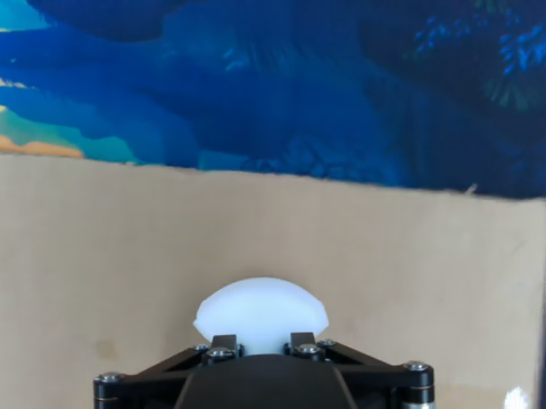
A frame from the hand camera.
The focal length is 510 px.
* **pixel <329, 315> distance from viewpoint:** 28.8 cm
* **pixel <155, 312> camera distance:** 28.8 cm
* **pixel <348, 323> camera depth:** 28.8 cm
* **pixel <188, 58> distance from viewpoint:** 28.8 cm
* **Distance (pixel <348, 323>, pixel <329, 315>):** 1.2 cm
